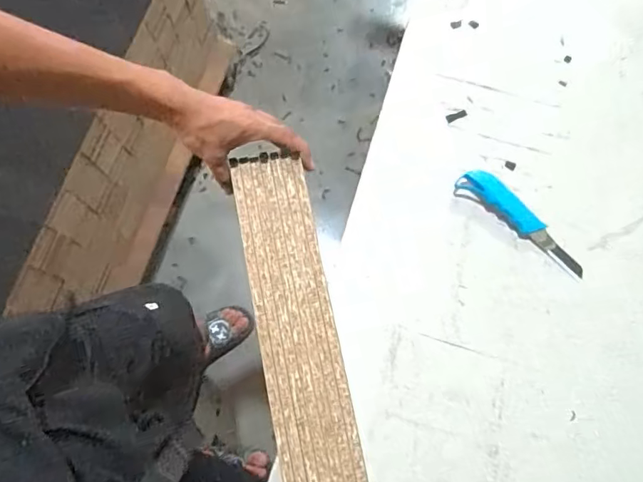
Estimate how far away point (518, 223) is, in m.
0.638
